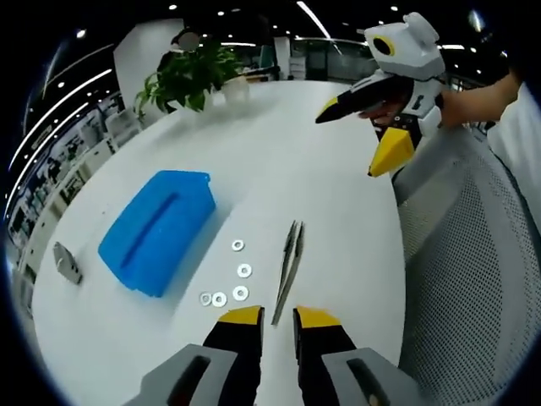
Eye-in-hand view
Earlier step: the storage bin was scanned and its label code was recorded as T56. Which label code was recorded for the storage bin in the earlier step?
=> The recorded label code was T56.
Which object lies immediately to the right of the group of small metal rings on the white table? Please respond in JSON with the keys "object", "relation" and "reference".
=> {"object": "tweezers", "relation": "next to", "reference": "small metal rings"}
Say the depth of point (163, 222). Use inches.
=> It's 9.2 in away.
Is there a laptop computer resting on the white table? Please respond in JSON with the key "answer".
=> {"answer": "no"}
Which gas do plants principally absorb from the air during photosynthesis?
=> Carbon dioxide
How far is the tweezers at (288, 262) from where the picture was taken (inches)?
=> The tweezers at (288, 262) sit about 7.3 in away.
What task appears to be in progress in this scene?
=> Picking up small parts from a table
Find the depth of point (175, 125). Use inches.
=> Its depth is about 23.3 in.
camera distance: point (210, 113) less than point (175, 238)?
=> No
